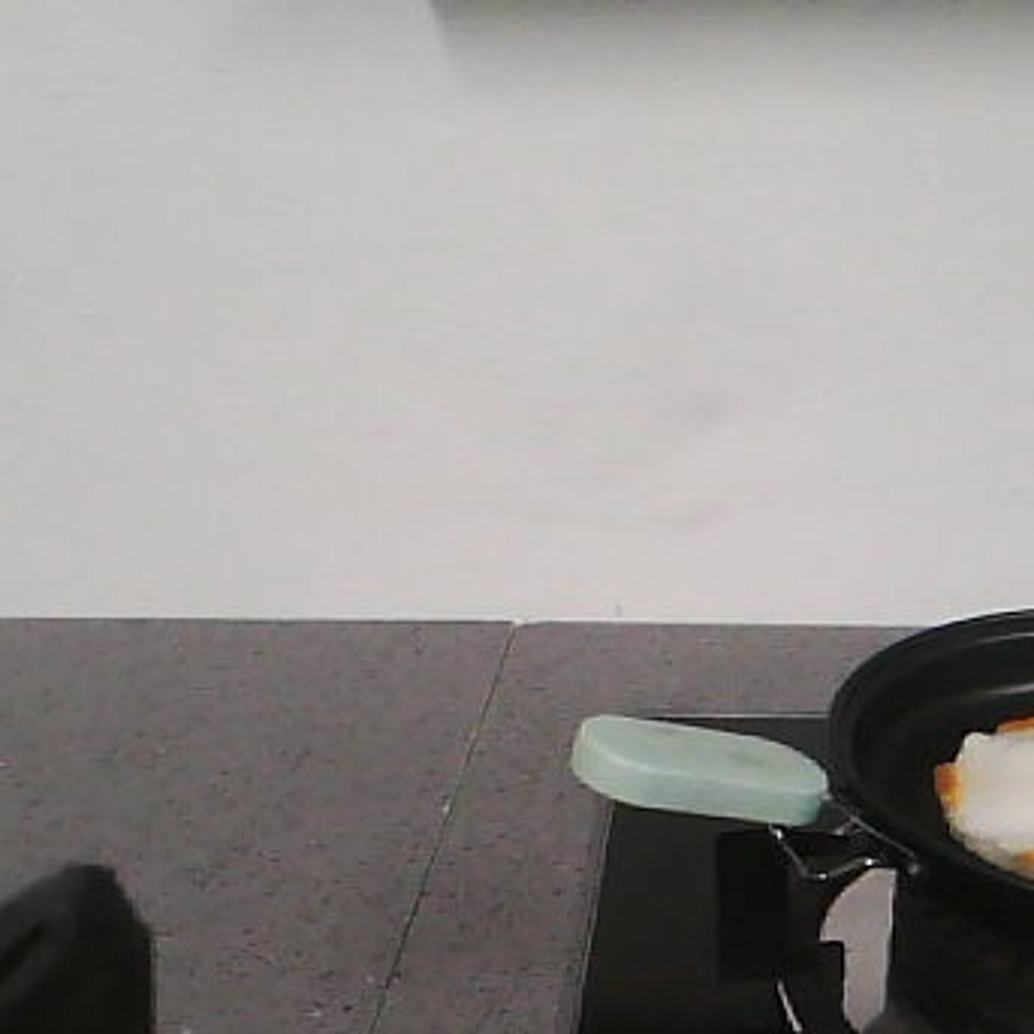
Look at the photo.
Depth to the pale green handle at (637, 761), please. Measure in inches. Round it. 13
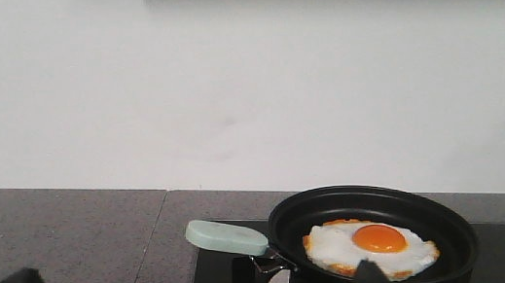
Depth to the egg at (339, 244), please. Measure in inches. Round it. 16
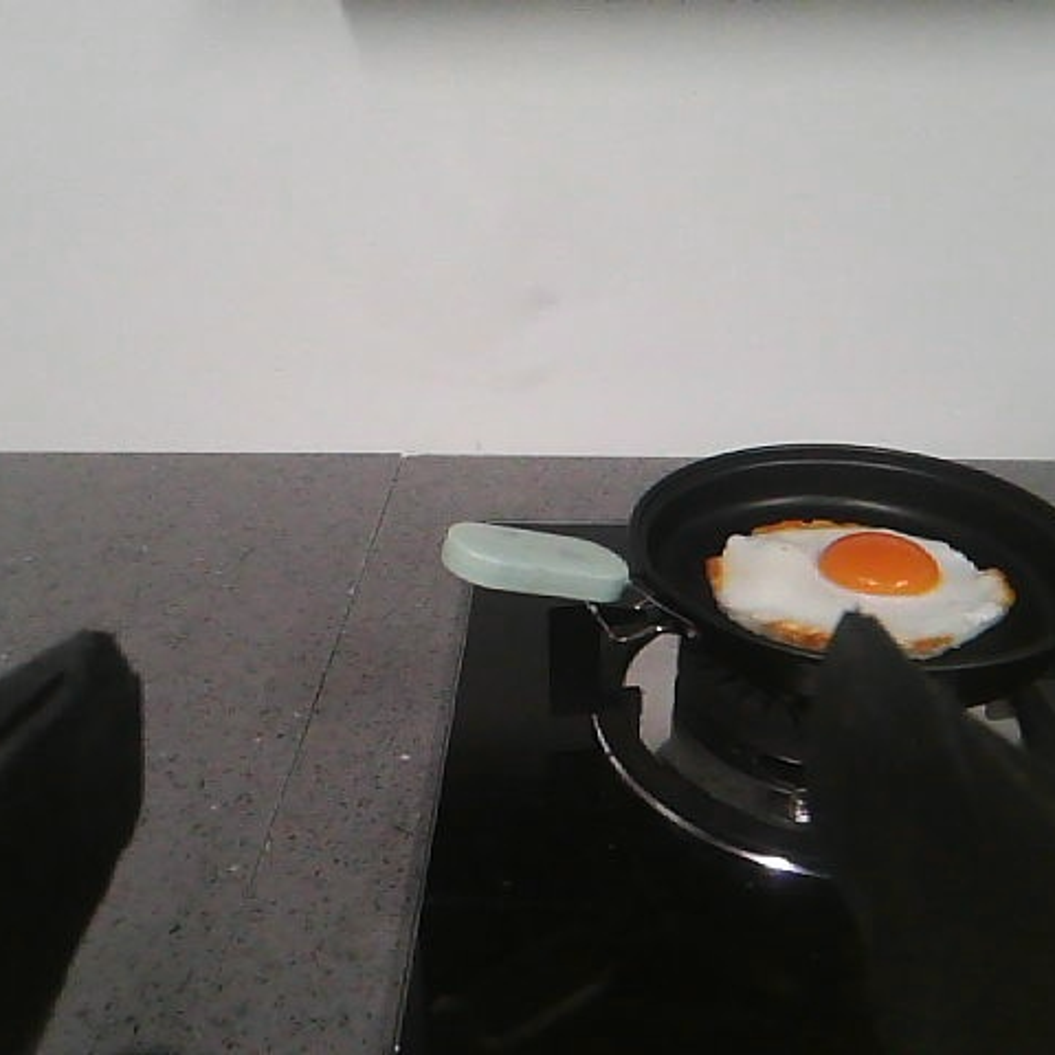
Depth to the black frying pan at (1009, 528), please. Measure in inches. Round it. 17
